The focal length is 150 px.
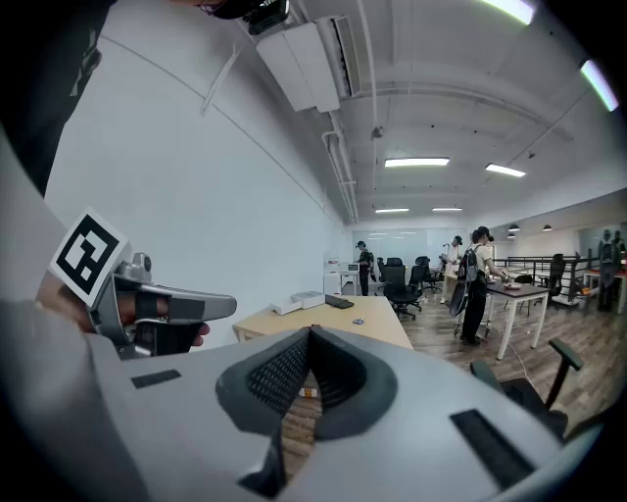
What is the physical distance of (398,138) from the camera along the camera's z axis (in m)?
2.364

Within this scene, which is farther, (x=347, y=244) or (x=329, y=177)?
(x=347, y=244)

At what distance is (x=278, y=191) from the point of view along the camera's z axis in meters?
1.358

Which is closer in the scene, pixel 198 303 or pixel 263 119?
pixel 198 303

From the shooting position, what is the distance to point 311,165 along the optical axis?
2.248m

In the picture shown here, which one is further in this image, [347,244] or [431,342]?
[347,244]

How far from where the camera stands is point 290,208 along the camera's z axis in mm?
1588

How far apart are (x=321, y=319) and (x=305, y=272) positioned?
1.044 m

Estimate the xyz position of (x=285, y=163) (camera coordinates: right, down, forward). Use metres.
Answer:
(-0.309, -0.977, 1.462)

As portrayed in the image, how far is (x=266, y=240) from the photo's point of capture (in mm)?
1199

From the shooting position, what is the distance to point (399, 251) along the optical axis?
500.1 cm

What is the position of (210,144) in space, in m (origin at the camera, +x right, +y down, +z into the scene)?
(-0.592, -0.616, 0.630)

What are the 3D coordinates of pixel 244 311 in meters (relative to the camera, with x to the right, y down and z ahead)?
(-0.471, 0.400, 0.912)

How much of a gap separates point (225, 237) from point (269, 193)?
0.619 metres

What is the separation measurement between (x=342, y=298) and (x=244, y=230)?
109.1 centimetres

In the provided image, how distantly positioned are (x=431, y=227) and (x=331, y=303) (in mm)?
5600

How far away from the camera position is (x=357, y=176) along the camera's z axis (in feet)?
13.384

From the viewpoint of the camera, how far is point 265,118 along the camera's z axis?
106.6 cm

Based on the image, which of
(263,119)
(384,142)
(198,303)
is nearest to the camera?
(198,303)

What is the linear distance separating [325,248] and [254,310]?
2132 millimetres

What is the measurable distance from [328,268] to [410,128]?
3.178 m

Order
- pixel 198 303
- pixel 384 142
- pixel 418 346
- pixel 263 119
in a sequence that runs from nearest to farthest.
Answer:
pixel 198 303
pixel 263 119
pixel 418 346
pixel 384 142

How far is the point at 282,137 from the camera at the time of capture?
1.377m
